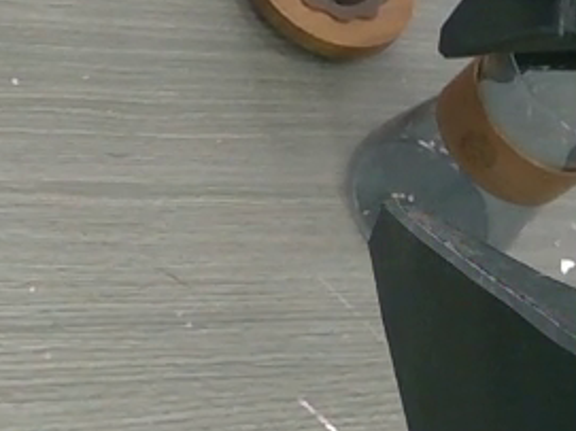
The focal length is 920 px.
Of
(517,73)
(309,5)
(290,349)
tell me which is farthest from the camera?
(309,5)

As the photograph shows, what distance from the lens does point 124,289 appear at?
0.41 metres

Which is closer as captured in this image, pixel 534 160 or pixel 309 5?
pixel 534 160

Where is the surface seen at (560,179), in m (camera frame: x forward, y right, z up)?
(0.417, 0.112, 0.017)

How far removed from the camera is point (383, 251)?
15.1 cm

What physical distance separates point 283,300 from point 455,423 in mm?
326

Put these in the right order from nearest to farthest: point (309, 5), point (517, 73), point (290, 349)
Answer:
1. point (517, 73)
2. point (290, 349)
3. point (309, 5)

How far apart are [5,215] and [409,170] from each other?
19.3cm

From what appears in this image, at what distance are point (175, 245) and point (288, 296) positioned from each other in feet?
0.19

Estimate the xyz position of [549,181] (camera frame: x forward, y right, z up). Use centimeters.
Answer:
(41.9, 10.8, 1.6)

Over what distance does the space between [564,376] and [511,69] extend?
0.31 meters

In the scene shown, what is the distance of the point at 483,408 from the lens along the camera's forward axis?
114 millimetres

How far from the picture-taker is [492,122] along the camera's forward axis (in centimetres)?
40.1

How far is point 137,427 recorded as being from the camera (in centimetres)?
39.1

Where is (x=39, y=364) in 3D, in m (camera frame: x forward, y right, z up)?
(0.383, -0.105, -0.063)

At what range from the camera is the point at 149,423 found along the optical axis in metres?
0.39

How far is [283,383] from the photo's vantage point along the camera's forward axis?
0.43 metres

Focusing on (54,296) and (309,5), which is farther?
(309,5)

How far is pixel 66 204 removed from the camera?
41.9 cm

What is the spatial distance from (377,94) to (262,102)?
7.3 centimetres

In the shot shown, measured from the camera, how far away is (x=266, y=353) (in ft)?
1.42

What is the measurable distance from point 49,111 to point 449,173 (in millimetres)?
189
